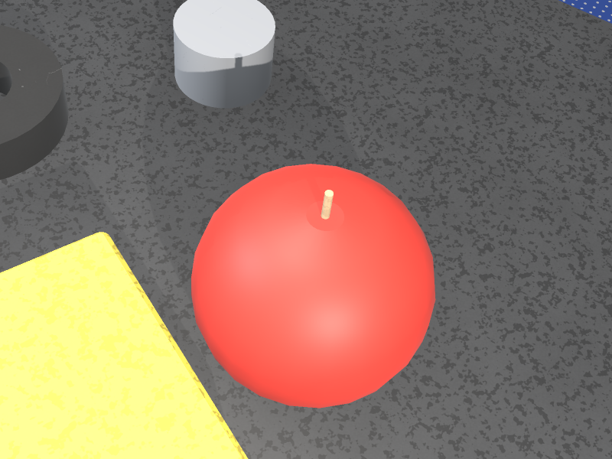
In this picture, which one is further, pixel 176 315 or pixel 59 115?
pixel 59 115

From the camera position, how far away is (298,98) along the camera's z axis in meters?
0.388

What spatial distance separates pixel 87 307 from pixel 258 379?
60mm

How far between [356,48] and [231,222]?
17.3cm

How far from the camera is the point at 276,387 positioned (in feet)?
0.868

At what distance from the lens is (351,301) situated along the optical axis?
9.86 inches

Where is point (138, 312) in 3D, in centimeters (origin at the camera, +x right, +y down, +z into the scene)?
(-5.2, 2.6, 28.0)

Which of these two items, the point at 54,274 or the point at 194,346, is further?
the point at 194,346

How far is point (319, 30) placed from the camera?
41.6cm

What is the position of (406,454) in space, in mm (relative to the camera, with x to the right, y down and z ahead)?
(33, 74, 293)

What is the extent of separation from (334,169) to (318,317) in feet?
0.170

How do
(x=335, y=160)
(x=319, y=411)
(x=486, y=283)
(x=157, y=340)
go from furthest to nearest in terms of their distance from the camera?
(x=335, y=160) → (x=486, y=283) → (x=319, y=411) → (x=157, y=340)

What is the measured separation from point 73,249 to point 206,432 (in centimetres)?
7.8

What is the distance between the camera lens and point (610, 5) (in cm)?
175.8

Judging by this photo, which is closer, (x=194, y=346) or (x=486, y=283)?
(x=194, y=346)

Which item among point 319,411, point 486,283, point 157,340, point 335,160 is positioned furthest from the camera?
point 335,160

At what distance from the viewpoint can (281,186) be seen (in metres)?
0.268

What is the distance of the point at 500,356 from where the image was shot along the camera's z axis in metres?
0.319

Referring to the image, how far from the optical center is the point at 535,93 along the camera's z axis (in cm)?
40.4

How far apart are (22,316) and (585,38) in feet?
0.967

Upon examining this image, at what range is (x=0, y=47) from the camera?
0.363 meters

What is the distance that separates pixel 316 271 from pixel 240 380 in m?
0.048

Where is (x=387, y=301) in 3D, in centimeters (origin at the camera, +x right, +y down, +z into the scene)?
(2.3, 2.1, 25.5)
